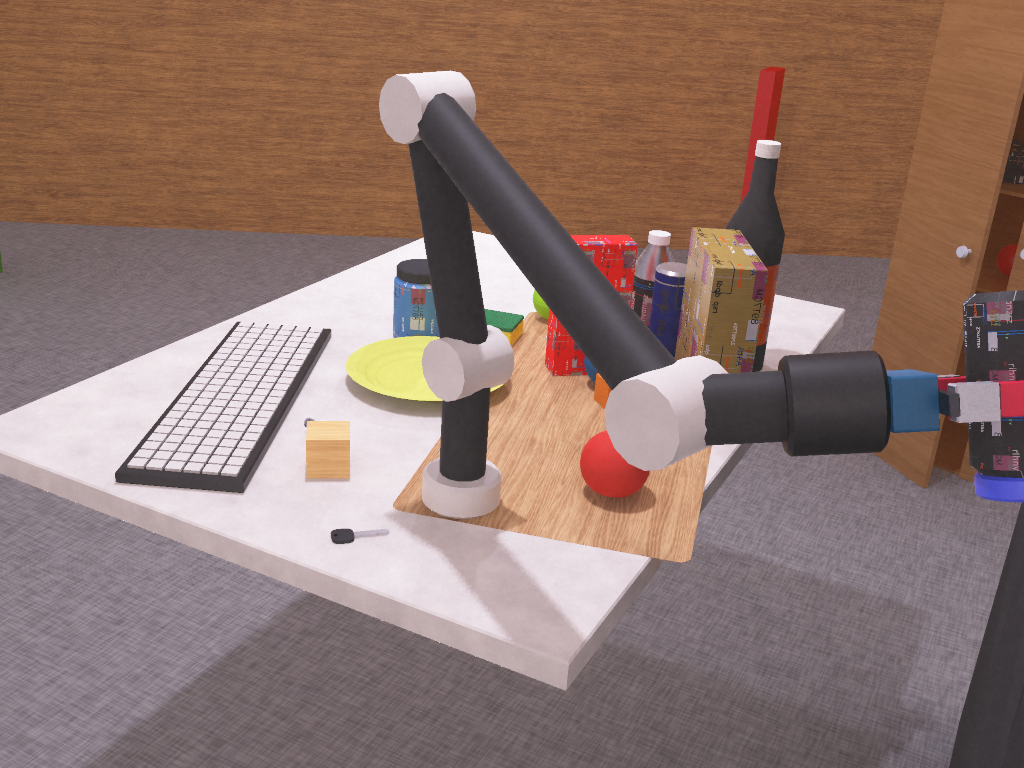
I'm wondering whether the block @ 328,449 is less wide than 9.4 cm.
yes
